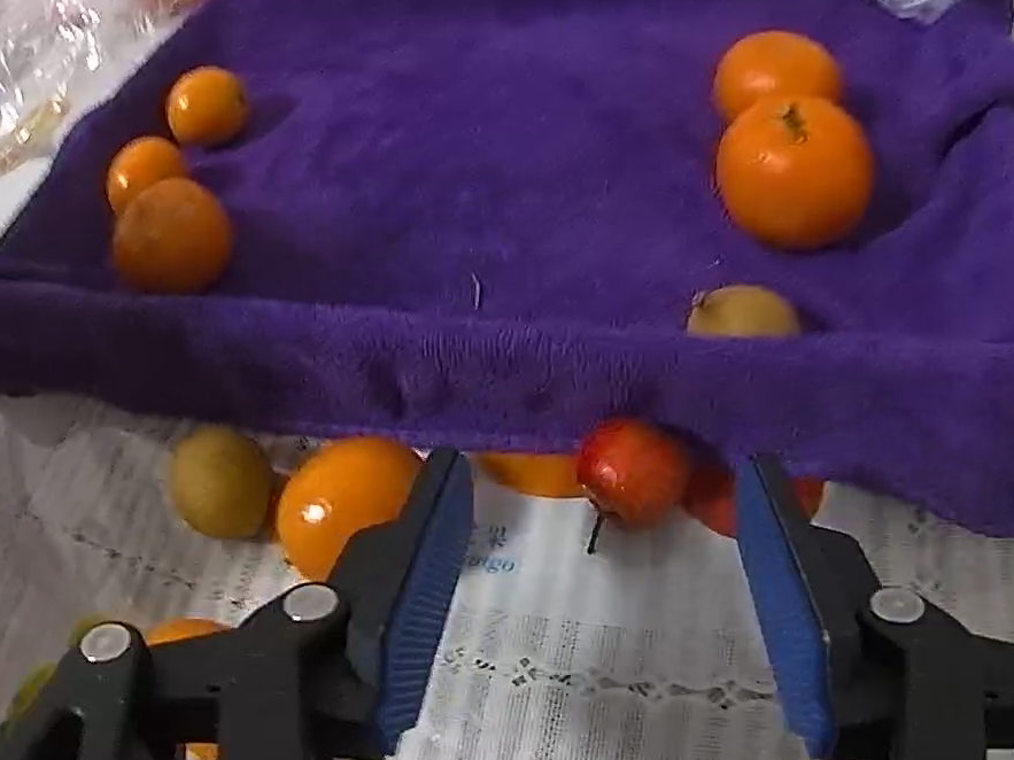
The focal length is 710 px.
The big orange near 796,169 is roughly 4.1 cm across.
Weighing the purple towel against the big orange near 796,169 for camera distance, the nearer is the big orange.
